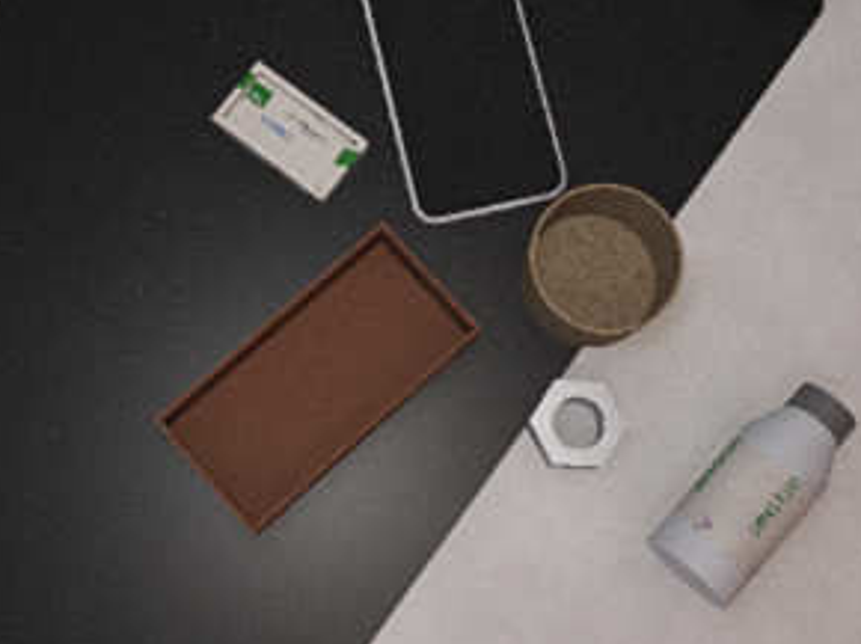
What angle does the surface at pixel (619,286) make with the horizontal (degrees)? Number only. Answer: 0
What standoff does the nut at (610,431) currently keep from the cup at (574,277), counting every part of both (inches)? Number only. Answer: 0.7
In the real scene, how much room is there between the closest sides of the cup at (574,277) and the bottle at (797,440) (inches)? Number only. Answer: 2.5
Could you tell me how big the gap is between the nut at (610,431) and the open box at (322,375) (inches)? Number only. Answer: 1.6
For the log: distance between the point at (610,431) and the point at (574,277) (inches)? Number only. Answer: 3.1
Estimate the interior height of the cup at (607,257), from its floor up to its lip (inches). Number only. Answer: 1.9
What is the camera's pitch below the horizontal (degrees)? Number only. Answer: 80
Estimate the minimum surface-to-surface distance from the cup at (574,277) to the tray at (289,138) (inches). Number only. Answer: 3.6
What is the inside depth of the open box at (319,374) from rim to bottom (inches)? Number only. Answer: 1.2
